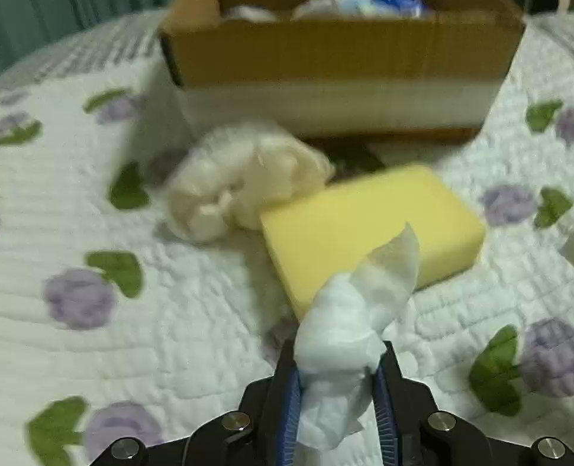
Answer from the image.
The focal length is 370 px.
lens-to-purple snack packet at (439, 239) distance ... not in view
straight-line distance the yellow sponge at (374, 224) to the surface at (521, 408) ... 12.3cm
estimated 3D distance, the surface at (67, 375) to the surface at (81, 3) ... 227.4cm
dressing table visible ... nope
point-to-point distance the surface at (66, 284)–the cardboard box at (344, 41) ... 21.0cm
the surface at (307, 395) depth estimate ... 10.7cm
